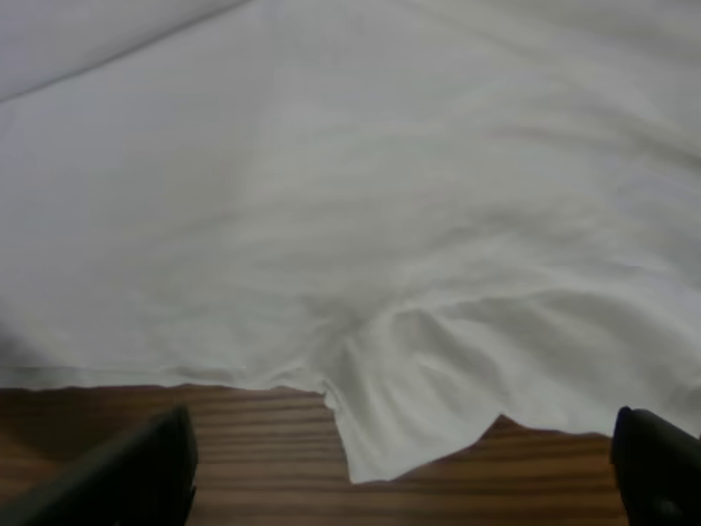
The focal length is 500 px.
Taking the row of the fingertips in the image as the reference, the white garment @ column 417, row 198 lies above it.
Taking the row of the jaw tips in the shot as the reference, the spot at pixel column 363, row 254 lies above it.
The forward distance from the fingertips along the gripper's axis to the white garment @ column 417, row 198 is 13.5 centimeters.
